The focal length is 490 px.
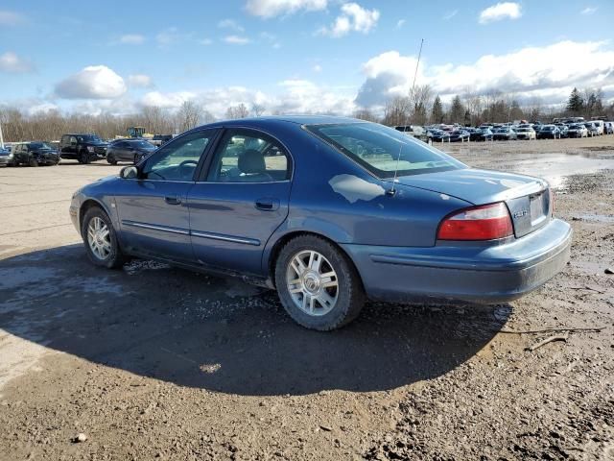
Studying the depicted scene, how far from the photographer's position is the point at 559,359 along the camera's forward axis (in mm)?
3141

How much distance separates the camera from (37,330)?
3.79m

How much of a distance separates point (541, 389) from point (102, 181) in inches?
186

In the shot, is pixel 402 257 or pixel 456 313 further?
pixel 456 313

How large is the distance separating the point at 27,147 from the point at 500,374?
32.7 m

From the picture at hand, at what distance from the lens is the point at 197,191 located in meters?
4.26

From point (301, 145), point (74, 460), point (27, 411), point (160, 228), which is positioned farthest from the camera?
point (160, 228)

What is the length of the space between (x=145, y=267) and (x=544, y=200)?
404cm

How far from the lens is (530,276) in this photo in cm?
304

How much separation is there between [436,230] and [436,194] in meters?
0.24

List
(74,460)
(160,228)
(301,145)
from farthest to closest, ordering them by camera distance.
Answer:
1. (160,228)
2. (301,145)
3. (74,460)

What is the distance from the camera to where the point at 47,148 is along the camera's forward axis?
29812 mm

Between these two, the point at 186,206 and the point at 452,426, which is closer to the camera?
the point at 452,426

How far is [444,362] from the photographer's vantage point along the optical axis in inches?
124

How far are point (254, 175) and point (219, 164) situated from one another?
46 cm

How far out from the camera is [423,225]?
3.04m

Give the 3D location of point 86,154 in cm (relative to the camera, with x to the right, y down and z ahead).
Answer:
(-1341, -465, 2992)

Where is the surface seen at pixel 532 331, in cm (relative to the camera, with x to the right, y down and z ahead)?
(164, 73, 356)

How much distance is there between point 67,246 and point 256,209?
404cm

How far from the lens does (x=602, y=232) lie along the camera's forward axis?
258 inches

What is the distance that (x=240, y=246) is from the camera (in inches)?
155

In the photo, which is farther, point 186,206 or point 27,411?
point 186,206

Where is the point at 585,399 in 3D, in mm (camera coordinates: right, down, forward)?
(1521, 919, 2682)
